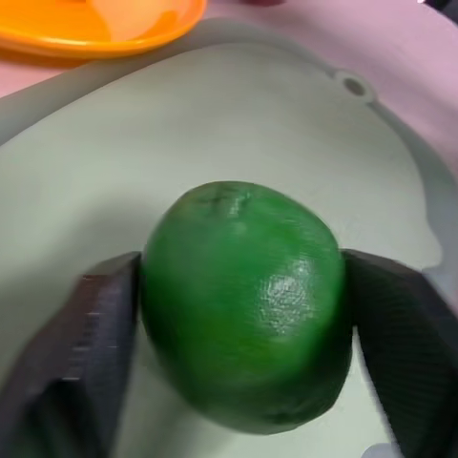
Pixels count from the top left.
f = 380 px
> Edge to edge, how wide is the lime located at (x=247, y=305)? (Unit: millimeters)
50 millimeters
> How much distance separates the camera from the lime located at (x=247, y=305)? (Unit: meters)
0.077 meters
